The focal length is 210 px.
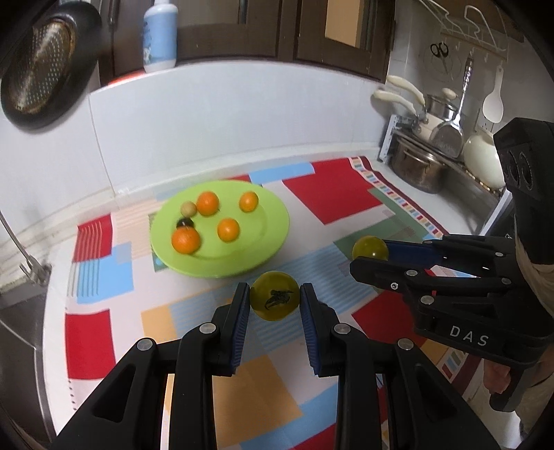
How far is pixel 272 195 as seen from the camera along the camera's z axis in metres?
0.37

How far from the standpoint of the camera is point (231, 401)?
15.9 centimetres

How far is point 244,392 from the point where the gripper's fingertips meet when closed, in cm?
13.0

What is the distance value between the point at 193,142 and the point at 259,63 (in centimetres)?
19.1

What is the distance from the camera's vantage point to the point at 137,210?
331 mm

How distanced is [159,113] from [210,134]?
105 mm

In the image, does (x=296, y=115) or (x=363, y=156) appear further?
(x=363, y=156)

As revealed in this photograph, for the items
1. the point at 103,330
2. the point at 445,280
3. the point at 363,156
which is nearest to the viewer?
the point at 445,280

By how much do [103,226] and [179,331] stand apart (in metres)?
0.26

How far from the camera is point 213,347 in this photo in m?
0.07

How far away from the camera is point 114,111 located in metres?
0.22

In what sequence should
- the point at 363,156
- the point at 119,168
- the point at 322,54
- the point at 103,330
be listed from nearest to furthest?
1. the point at 103,330
2. the point at 119,168
3. the point at 322,54
4. the point at 363,156

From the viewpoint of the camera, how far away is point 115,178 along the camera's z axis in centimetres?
29.9

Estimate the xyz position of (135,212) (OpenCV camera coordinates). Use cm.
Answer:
(-25.4, -4.1, 32.9)

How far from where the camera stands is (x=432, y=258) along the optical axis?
0.407 ft

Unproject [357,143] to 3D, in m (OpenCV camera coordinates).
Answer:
(0.235, -0.259, 0.531)

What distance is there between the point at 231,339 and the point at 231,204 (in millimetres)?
312

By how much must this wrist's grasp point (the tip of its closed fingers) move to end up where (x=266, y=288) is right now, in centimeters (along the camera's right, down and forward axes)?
(-0.4, -0.6, -1.9)

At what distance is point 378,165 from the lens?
0.56m

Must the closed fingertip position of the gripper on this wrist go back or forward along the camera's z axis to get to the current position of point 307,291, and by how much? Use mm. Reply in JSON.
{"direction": "back", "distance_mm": 23}

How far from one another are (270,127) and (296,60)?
186 mm

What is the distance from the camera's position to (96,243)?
276 mm

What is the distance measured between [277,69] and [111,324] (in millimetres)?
485

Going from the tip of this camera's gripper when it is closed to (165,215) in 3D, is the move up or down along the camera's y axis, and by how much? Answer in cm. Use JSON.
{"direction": "up", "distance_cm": 6.6}

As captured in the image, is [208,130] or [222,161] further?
[222,161]

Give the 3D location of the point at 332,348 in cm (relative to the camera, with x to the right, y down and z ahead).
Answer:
(2.2, 4.3, 7.1)

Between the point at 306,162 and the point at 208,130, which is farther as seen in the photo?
the point at 306,162
